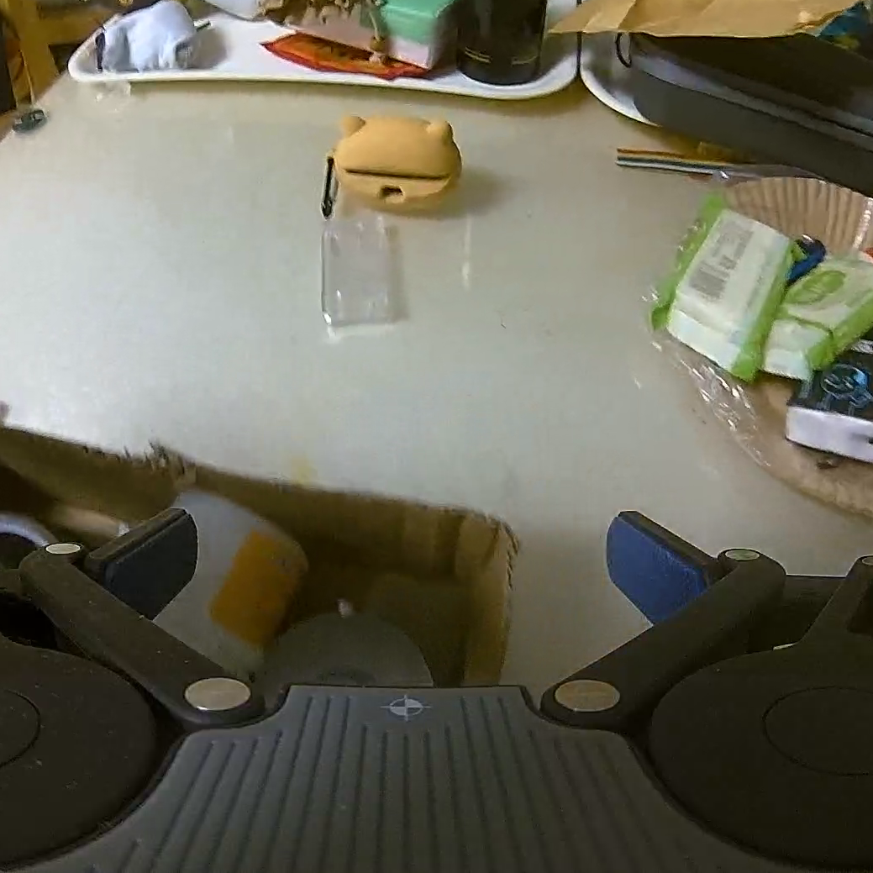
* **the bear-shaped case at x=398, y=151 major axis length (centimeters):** 7.0
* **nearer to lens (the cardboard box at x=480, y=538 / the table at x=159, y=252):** cardboard box
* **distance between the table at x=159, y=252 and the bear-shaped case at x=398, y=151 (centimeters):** 15.1
